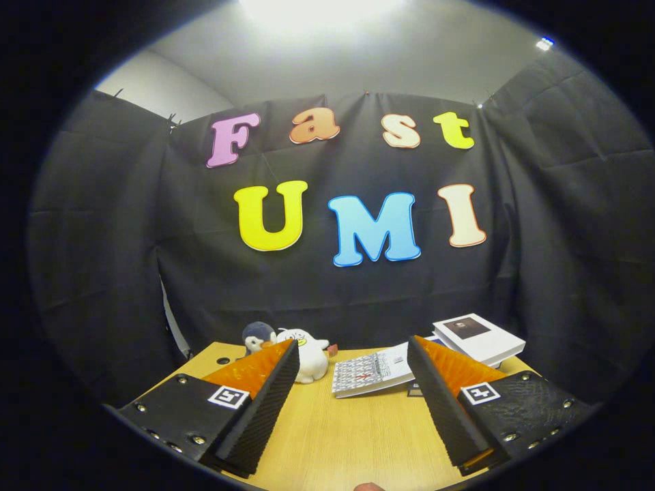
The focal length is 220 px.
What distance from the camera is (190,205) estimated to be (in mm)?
939

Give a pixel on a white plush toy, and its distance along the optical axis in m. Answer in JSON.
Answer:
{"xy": [310, 355], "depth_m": 0.567}

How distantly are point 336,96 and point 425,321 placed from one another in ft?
4.35

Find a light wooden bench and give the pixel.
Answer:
[354,436]

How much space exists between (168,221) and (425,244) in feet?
4.06

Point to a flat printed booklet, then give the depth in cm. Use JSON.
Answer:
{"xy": [369, 374], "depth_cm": 48.8}

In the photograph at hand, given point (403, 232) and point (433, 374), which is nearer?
point (433, 374)

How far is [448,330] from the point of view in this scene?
53.2 centimetres

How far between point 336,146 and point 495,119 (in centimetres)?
87.4

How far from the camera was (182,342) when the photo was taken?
36.87 inches

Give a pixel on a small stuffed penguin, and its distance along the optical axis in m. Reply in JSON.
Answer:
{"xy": [260, 336], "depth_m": 0.553}

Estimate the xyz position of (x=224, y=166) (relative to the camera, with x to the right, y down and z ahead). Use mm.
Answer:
(-504, -434, 940)

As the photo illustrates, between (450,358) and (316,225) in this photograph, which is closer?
(450,358)

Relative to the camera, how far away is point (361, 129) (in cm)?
89.9

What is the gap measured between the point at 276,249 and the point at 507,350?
88.6cm

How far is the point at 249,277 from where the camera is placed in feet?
2.99

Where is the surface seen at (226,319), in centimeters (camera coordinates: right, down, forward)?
(-47.8, 38.1, 90.9)

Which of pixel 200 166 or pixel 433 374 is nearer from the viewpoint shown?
pixel 433 374

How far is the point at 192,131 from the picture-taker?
0.94 metres

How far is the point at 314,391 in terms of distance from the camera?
49.7 centimetres

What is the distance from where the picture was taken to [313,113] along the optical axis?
0.93 m

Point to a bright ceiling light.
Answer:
(319,14)
